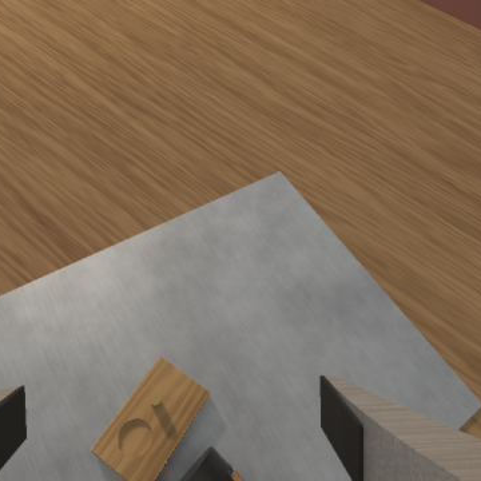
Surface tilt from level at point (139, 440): 0°
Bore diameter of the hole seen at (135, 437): 2 cm
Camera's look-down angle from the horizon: 58°
